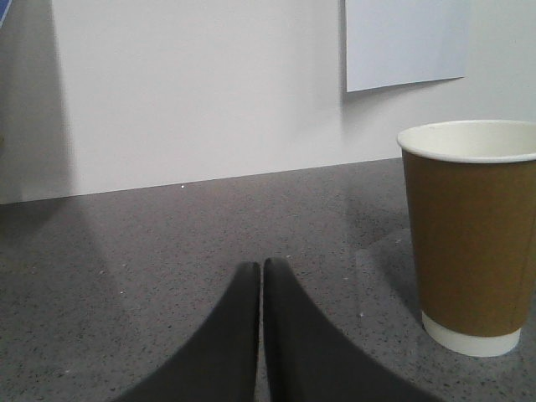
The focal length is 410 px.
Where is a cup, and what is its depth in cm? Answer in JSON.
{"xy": [470, 171], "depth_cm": 20.8}
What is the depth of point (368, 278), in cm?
34.4
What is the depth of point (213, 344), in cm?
7.6
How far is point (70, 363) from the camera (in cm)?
27.6
